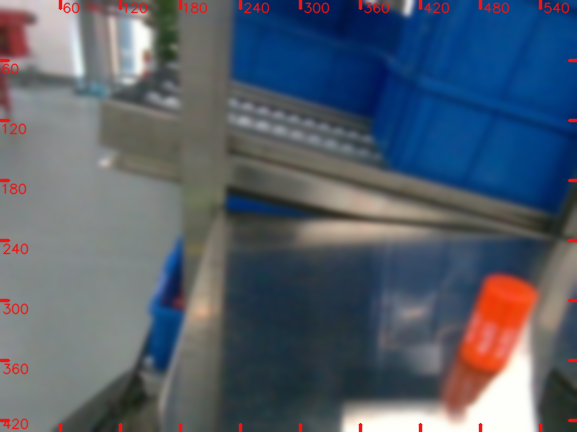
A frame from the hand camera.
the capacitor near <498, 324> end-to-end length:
3.7 in
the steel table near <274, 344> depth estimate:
17.5 in
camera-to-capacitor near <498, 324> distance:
16.4 in
